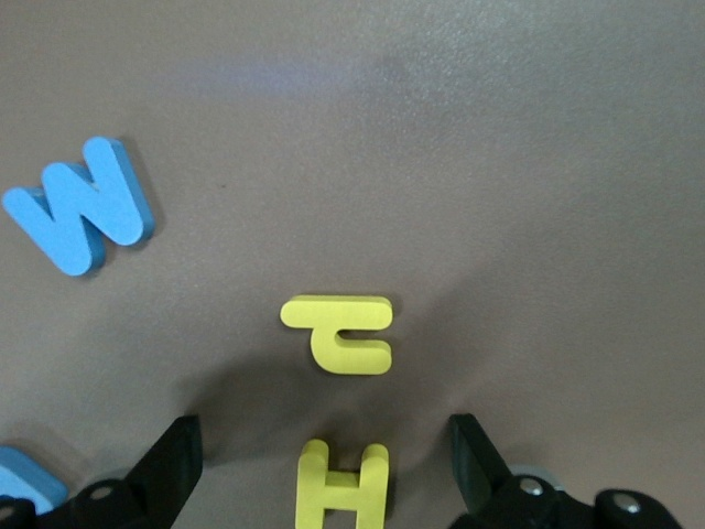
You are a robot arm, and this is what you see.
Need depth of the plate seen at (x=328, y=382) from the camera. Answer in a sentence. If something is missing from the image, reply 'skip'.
skip

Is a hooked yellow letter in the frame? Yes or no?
yes

